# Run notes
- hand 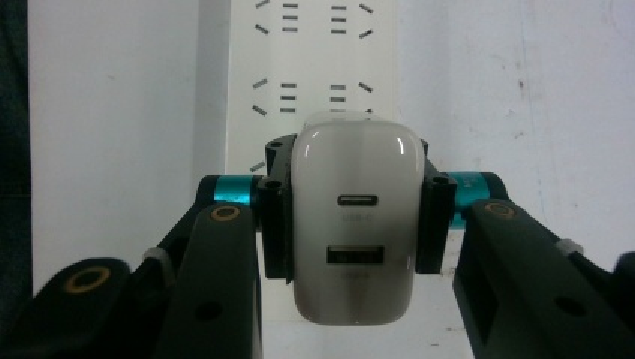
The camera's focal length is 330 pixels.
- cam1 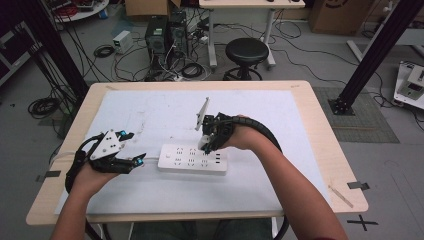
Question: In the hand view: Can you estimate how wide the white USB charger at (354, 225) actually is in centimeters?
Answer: 3.3 centimeters.

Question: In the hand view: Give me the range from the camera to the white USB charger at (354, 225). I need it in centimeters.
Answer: 8.7 centimeters.

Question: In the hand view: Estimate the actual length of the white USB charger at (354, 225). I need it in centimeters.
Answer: 5.8 centimeters.

